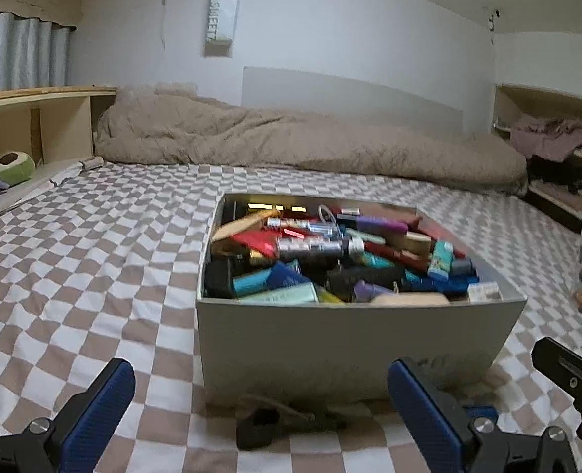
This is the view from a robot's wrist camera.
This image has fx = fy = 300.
Pick the farther one: the spot at pixel <481, 79> or the spot at pixel <247, 253>. Tell me briefly.
=> The spot at pixel <481, 79>.
Which has more distance from the camera: the spot at pixel <511, 354> or the spot at pixel <19, 361>? Answer in a sentence.
=> The spot at pixel <511, 354>, it's more distant.
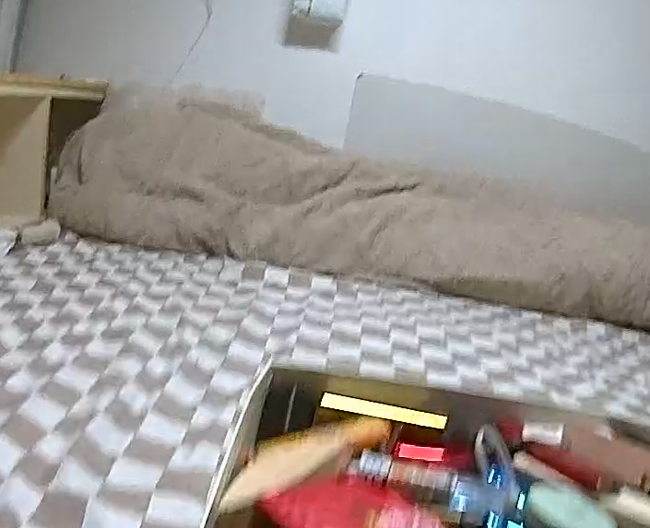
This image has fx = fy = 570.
Pick the farther one: the spot at pixel <644, 68> or the spot at pixel <16, 232>. Tell me briefly.
=> The spot at pixel <644, 68>.
Which has more distance from the camera: the spot at pixel <278, 494> or the spot at pixel <158, 33>? Answer in a sentence.
=> The spot at pixel <158, 33>, it's more distant.
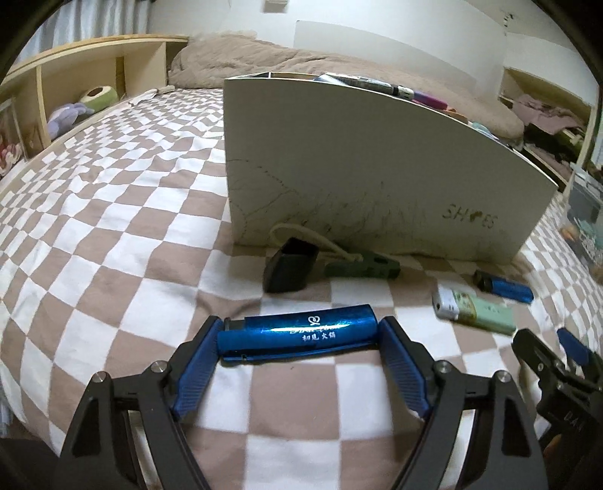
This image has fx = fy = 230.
Pick the farther one: the spot at pixel <360, 310> or the spot at pixel <333, 412>. Tell me briefly.
=> The spot at pixel <360, 310>.
Which has more distance from the camera: the spot at pixel <407, 141> or the spot at pixel <151, 256>? Answer in a sentence.
=> The spot at pixel <151, 256>, it's more distant.
